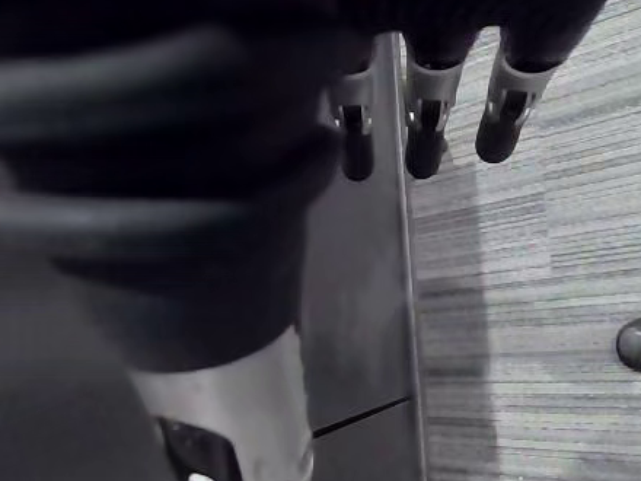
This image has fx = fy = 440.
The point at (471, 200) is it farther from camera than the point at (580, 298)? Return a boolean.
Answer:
True
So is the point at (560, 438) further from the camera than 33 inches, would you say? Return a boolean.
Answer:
False
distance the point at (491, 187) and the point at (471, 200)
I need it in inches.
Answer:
1.3 inches.
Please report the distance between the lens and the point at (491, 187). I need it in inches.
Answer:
24.8 inches.
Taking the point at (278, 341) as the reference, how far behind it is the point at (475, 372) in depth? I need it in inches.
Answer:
20.3 inches.
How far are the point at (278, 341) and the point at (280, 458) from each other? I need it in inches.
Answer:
1.0 inches.
